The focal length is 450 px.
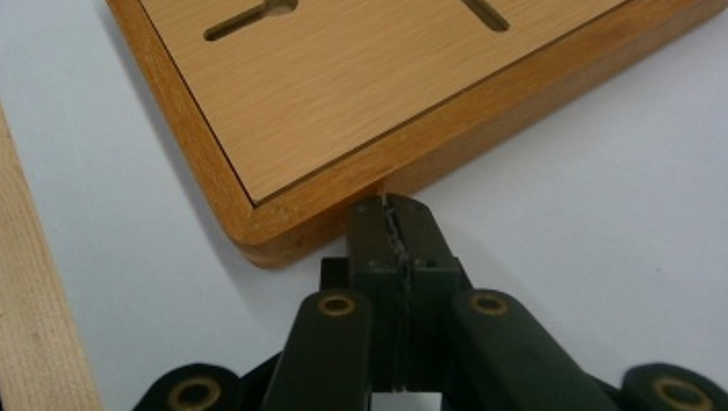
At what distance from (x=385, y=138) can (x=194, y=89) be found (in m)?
0.050

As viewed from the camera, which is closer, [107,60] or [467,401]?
[467,401]

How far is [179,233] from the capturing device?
0.120 m

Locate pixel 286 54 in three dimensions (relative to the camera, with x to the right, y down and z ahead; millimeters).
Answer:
(-20, -39, 115)

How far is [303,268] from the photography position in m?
0.115

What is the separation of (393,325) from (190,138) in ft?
0.219

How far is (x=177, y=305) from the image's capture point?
0.112 meters

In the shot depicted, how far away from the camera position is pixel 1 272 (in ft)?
0.384

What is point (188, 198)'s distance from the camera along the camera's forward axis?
124 millimetres

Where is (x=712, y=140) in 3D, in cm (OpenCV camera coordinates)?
(9.7, -1.8, 12.8)

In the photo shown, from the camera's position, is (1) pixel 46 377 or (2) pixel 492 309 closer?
(2) pixel 492 309

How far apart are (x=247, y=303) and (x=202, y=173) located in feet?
0.113

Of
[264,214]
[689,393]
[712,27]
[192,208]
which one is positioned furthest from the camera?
[712,27]

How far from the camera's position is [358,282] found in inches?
2.81

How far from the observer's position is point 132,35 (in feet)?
0.398

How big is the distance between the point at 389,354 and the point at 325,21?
8.8 cm

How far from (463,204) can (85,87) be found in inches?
4.92

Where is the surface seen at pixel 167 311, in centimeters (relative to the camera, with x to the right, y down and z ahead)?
(-5.0, 2.7, 11.1)

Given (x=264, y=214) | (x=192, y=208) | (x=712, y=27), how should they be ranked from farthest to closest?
1. (x=712, y=27)
2. (x=192, y=208)
3. (x=264, y=214)

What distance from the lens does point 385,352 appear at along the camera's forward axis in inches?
2.89

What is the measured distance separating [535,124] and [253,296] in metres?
0.092

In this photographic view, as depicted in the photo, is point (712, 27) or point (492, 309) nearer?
point (492, 309)

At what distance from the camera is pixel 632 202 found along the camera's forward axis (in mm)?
121
